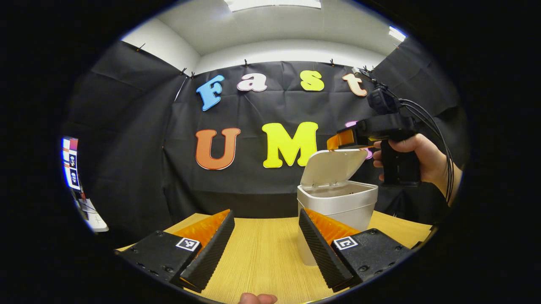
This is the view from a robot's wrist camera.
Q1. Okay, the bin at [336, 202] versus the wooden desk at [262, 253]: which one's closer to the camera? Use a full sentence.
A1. Between the bin at [336, 202] and the wooden desk at [262, 253], the lens is nearest to the bin.

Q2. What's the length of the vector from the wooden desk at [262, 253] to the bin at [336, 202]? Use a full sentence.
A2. The 3D distance between the wooden desk at [262, 253] and the bin at [336, 202] comes to 0.326 meters.

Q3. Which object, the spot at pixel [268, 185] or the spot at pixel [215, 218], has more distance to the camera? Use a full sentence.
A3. Between the spot at pixel [268, 185] and the spot at pixel [215, 218], the one lying at greater depth is the spot at pixel [268, 185].

